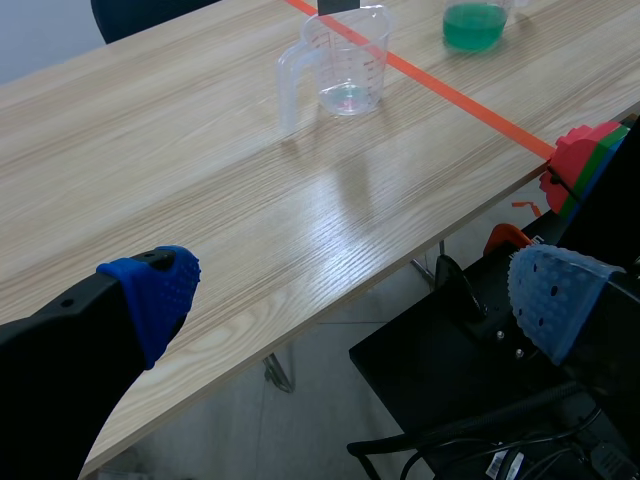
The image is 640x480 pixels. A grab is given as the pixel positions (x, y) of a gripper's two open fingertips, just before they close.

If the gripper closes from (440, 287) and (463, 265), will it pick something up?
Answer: Yes

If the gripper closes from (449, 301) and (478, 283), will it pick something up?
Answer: Yes

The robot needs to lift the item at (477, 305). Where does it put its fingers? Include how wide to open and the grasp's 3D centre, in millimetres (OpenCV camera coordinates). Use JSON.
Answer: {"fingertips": [[442, 289], [469, 279]], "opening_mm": 40, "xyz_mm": [185, 50, 543]}

